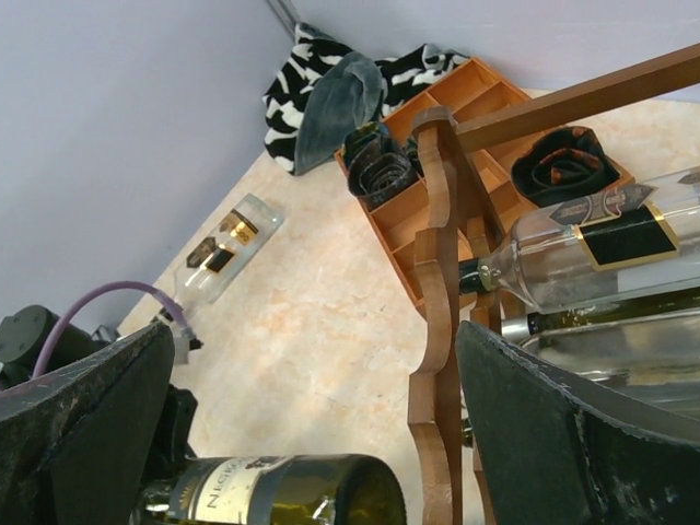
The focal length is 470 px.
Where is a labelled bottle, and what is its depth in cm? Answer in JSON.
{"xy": [683, 230], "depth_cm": 28.7}
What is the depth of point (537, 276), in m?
0.343
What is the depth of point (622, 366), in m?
0.362
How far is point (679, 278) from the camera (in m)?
0.307
